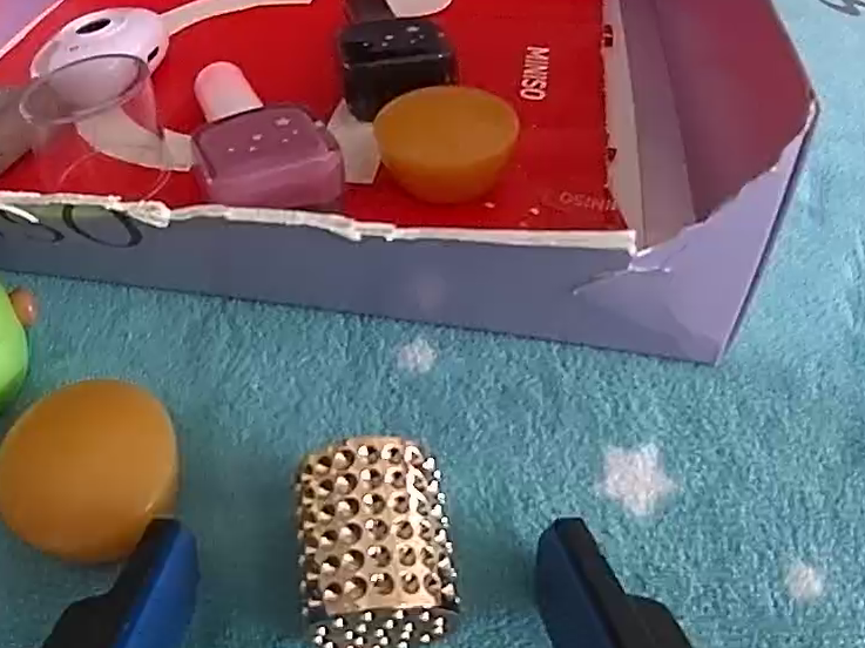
Q1. Which way must the camera pan, left or right, for the lilac box near 716,109 to leave the frame without ever passing the middle?
A1. left

Q2. If depth keying removed only the more distant of the studded gold cylinder near 371,507 and the orange puck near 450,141, would the orange puck stay in the picture?
A2. no

